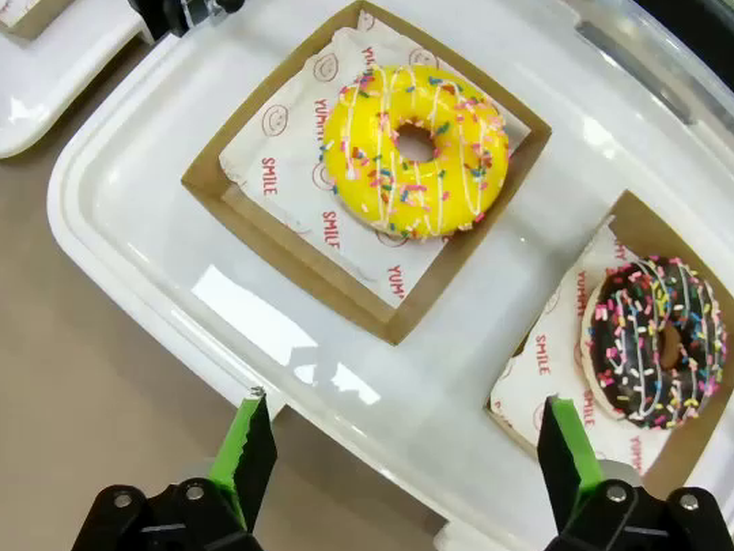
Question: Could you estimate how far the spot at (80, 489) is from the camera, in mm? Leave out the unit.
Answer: 227

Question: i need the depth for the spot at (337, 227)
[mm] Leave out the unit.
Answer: 251

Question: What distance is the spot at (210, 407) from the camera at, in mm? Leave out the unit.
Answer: 240

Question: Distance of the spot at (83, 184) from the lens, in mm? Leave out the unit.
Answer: 230

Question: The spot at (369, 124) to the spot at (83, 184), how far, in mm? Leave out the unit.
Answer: 154

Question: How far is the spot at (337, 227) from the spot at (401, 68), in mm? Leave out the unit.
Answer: 88

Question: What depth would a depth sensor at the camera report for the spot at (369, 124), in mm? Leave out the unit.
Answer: 226

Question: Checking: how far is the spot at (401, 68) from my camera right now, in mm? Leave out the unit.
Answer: 235

